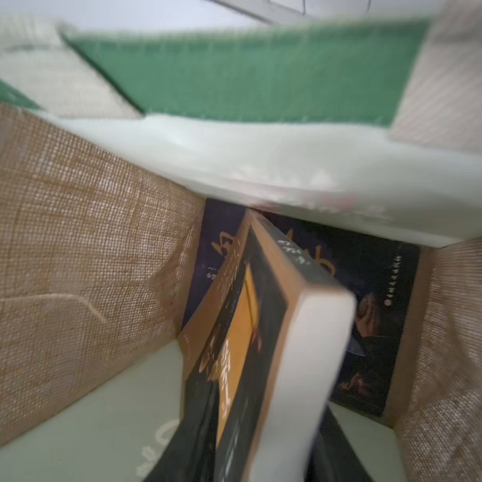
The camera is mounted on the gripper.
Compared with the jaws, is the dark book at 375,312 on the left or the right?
right
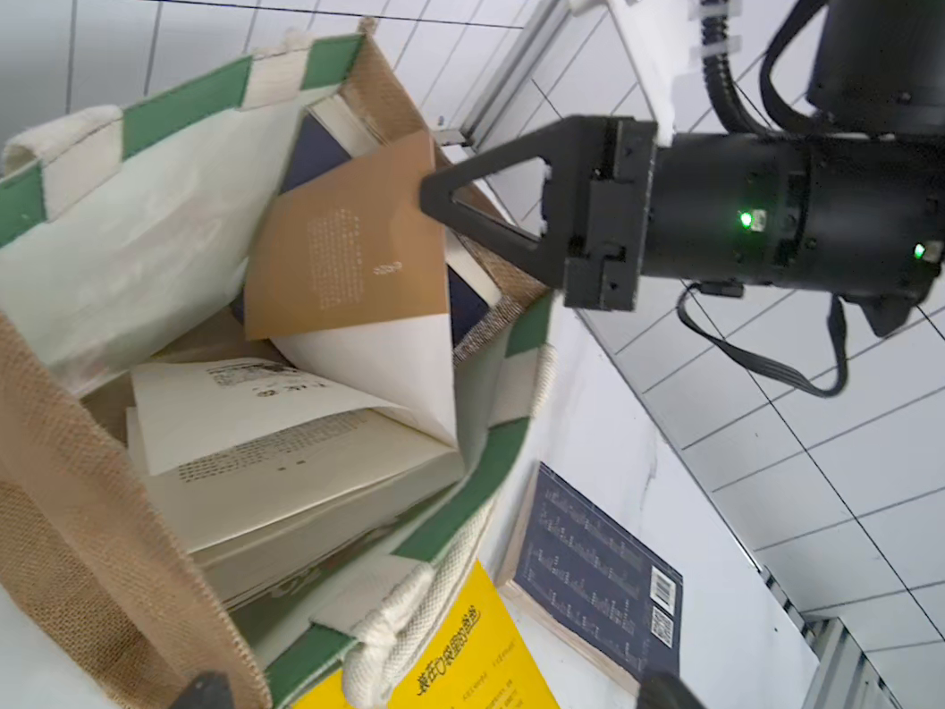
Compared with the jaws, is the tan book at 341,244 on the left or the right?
left
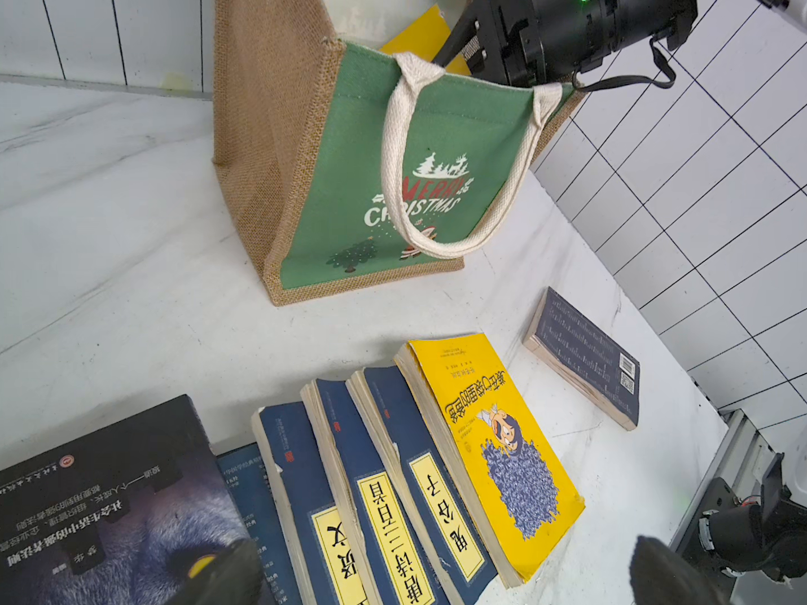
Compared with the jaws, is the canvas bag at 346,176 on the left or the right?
left
